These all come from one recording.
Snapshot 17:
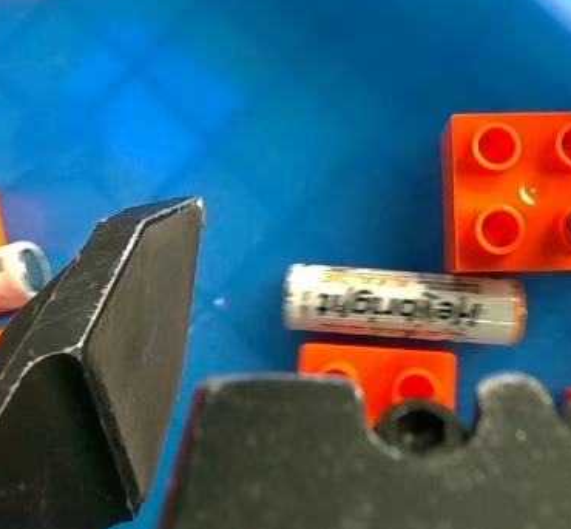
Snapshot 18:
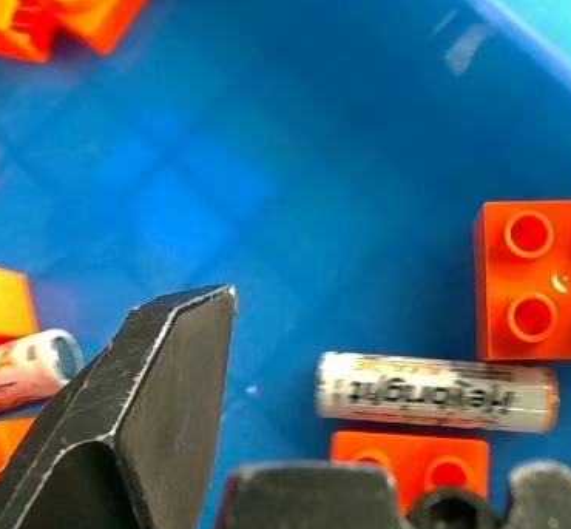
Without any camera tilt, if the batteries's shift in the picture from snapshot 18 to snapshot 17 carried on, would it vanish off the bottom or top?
top
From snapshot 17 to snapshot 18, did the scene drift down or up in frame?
down
